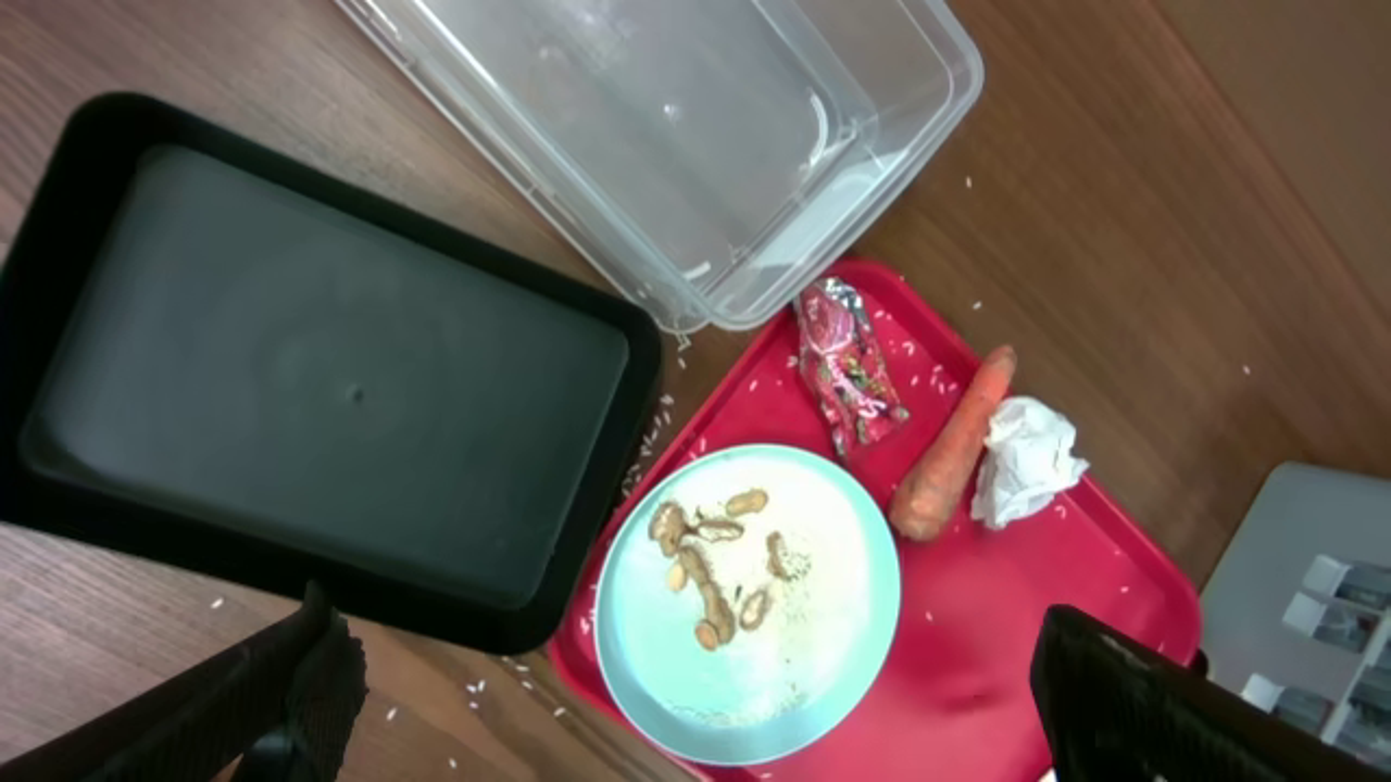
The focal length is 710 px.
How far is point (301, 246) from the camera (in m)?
0.343
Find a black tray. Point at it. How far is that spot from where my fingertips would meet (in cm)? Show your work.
Where the fingertips would meet: pixel (689, 642), depth ≈ 9.5 cm
Black tray: pixel (327, 400), depth ≈ 34.9 cm
Forward = object depth - fingertip depth = 34.9 - 9.5 = 25.4 cm
Right of the fingertips ≈ -18.3 cm
Down from the fingertips ≈ -3.0 cm
Straight-line distance = √(forward² + right² + down²) = √(25.4² + (-18.3)² + (-3.0)²) = 31.4 cm
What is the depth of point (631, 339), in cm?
38.6
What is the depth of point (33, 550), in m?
0.320
